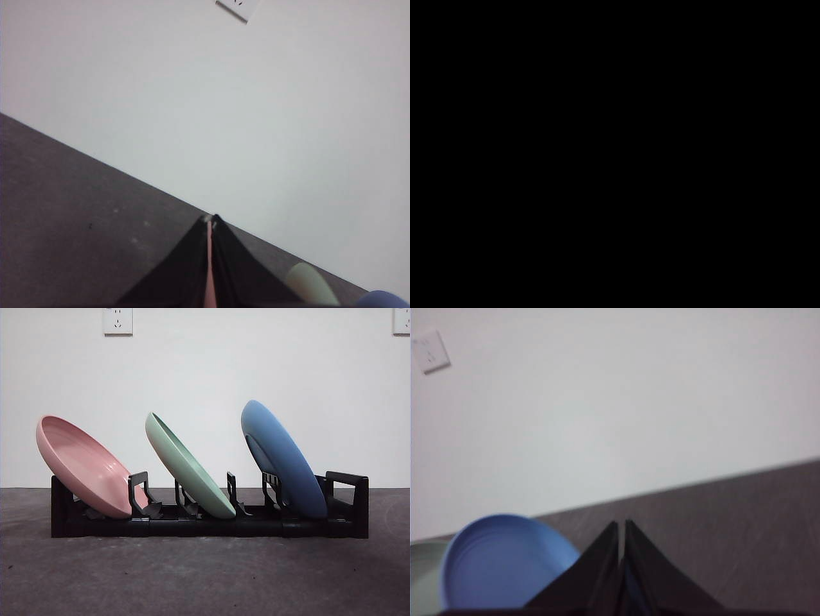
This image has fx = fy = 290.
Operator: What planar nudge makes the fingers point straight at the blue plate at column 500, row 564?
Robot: Just 5.6 in left and 6.4 in down.
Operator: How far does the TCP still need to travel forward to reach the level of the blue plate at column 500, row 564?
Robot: It's 6.7 in.
